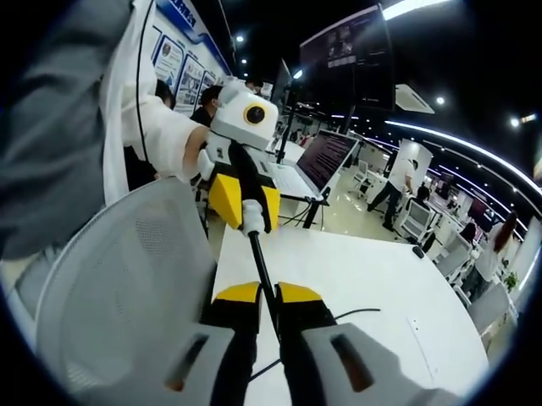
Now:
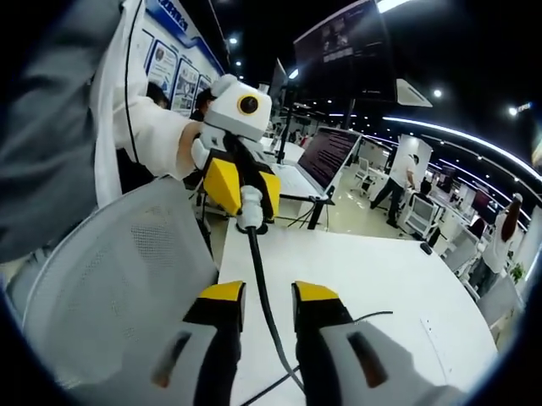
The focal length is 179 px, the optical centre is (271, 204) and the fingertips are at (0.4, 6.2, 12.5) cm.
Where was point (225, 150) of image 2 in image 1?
[230, 162]
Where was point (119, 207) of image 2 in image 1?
[126, 205]
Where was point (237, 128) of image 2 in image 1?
[243, 137]
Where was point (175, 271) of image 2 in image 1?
[177, 266]
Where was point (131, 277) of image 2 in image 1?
[137, 269]
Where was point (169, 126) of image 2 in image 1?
[177, 129]
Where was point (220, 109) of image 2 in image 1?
[227, 118]
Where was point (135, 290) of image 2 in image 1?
[140, 282]
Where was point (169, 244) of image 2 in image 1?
[172, 239]
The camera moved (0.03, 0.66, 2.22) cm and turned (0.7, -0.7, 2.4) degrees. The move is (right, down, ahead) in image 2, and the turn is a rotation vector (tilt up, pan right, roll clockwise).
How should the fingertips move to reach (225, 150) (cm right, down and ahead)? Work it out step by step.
In image 1: (230, 162)
Lens distortion: too large to triangulate
Depth ~ 17.5 cm
Right of the camera ~ -4.7 cm
Down from the camera ~ -5.6 cm
Offset = (right, down, depth) - fingertips = (-4.7, -5.6, 17.5) - (0.4, 6.2, 12.5) = (-5.1, -11.8, 5.0) cm
Is that point where the fingertips would close? no
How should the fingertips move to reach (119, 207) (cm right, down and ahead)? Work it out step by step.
In image 1: (126, 205)
Lens distortion: too large to triangulate
Depth ~ 16.8 cm
Right of the camera ~ -19.3 cm
Down from the camera ~ 0.4 cm
Offset = (right, down, depth) - fingertips = (-19.3, 0.4, 16.8) - (0.4, 6.2, 12.5) = (-19.7, -5.8, 4.3) cm
Is that point where the fingertips would close? no
